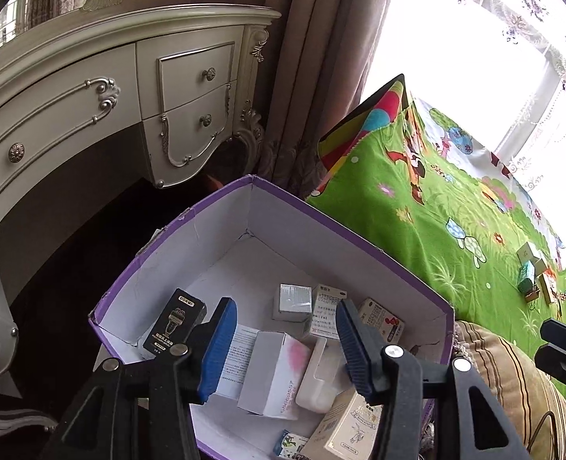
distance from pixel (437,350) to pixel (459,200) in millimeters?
Around 315 mm.
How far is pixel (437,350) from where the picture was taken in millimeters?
Around 208 mm.
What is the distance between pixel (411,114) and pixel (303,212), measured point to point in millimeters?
Around 371 mm.
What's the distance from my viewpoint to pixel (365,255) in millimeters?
Around 264 mm.
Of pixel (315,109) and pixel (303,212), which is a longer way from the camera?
Pixel (315,109).
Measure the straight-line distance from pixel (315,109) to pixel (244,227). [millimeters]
Around 472 mm.
